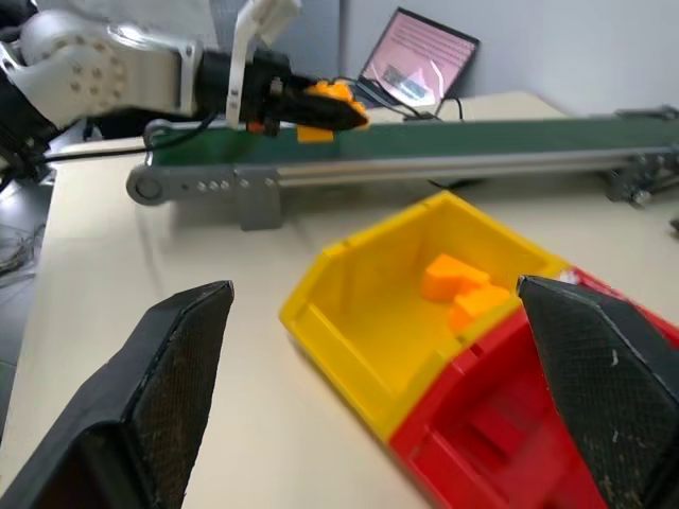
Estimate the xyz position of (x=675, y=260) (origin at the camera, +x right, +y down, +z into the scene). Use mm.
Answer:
(360, 7, 434)

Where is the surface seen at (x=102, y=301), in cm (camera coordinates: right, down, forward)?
(-19.6, 4.0, 35.2)

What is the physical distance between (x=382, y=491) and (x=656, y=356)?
22.7 cm

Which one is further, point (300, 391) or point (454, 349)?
point (300, 391)

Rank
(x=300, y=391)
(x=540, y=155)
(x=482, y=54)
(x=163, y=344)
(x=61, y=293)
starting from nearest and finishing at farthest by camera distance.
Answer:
(x=163, y=344) → (x=300, y=391) → (x=61, y=293) → (x=540, y=155) → (x=482, y=54)

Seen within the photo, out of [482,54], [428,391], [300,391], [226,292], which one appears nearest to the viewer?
[226,292]

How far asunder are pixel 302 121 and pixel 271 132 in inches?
1.33

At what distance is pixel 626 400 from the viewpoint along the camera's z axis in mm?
65

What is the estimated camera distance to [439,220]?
1.169 ft

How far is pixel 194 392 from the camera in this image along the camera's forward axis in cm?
7.7

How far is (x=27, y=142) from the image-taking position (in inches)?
11.58

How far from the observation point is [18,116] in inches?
11.19

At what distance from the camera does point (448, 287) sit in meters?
0.346

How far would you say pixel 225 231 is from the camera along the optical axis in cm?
42.8

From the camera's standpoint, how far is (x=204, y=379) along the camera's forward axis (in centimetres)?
8.2

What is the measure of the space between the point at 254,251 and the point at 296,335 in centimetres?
13.8

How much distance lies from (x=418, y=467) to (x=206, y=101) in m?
0.317

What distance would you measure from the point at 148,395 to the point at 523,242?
1.001 ft

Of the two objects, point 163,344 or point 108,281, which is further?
point 108,281

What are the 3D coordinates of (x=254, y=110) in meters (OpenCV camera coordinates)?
(-0.068, -0.124, 0.359)

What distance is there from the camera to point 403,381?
29.7 centimetres

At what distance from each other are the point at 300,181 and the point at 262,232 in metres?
0.066

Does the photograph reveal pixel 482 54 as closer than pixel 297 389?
No
